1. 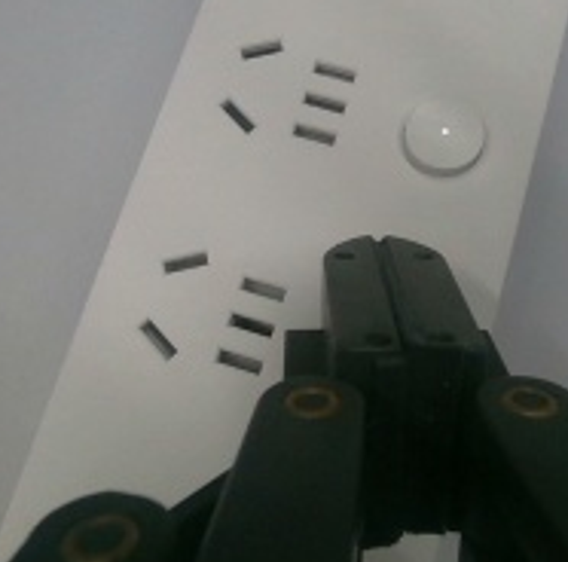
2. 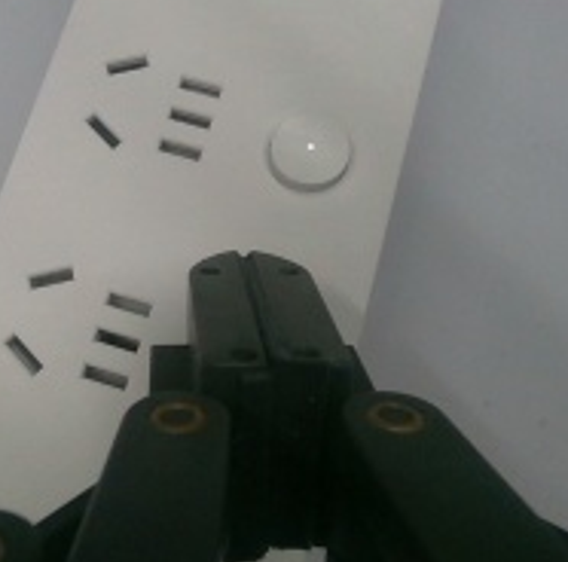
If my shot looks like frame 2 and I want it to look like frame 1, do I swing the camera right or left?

left

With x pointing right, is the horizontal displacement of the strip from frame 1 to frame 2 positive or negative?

negative

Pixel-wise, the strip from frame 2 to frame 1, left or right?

right

